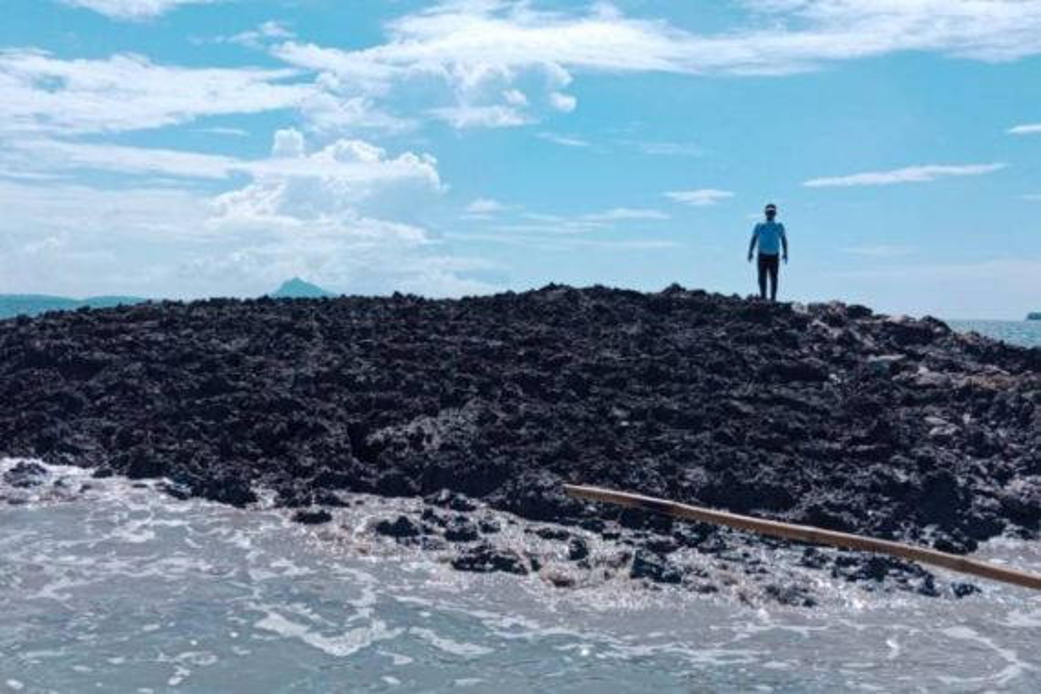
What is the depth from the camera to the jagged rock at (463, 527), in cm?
1270.3
